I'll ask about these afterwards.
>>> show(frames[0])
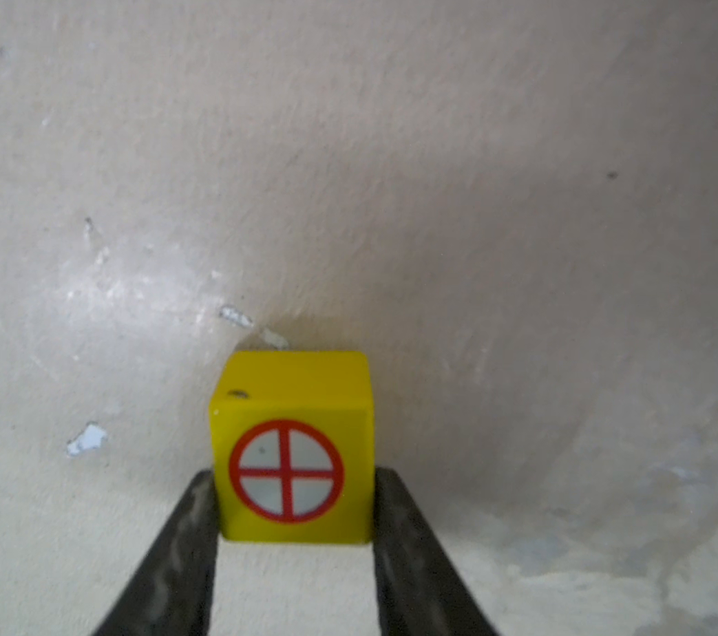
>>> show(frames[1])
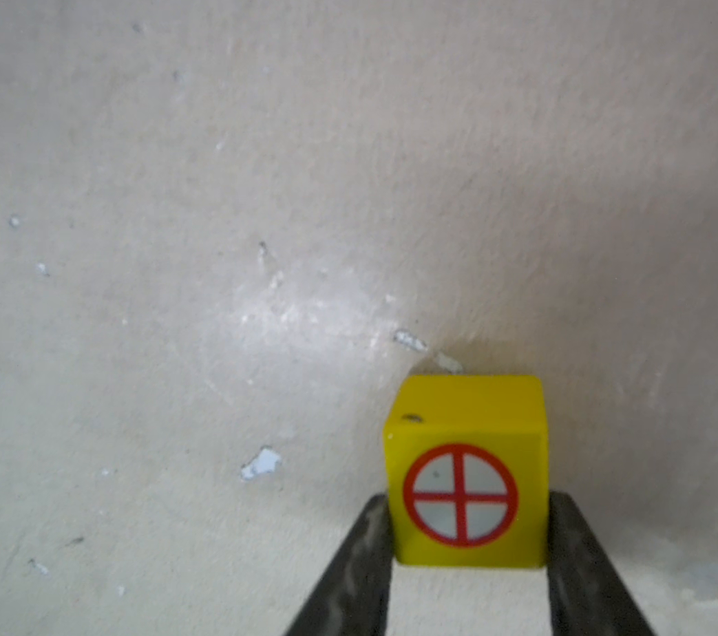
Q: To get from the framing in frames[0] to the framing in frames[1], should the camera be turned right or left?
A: Left.
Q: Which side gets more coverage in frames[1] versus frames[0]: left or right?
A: Left.
